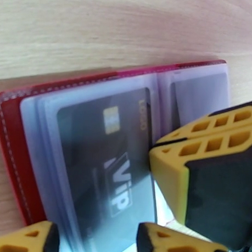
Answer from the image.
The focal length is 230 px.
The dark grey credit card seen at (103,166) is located 0.030 metres from the end effector's fingertips.
